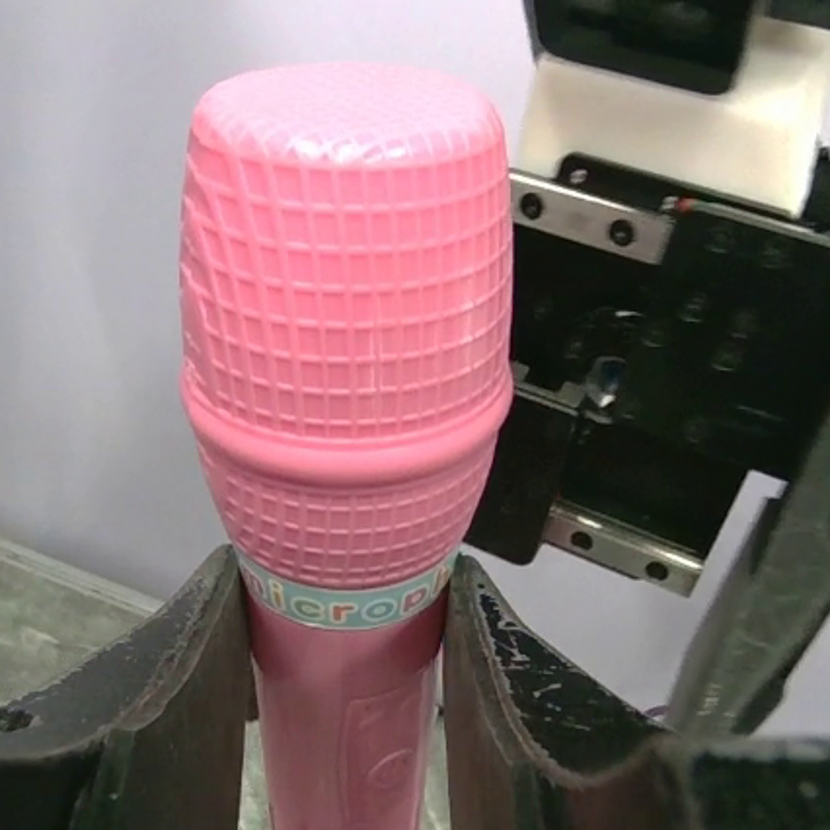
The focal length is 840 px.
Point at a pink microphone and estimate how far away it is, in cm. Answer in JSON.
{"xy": [343, 199], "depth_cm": 8.7}
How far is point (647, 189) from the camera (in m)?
0.171
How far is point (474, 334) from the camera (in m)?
0.102
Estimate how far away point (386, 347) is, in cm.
9.6
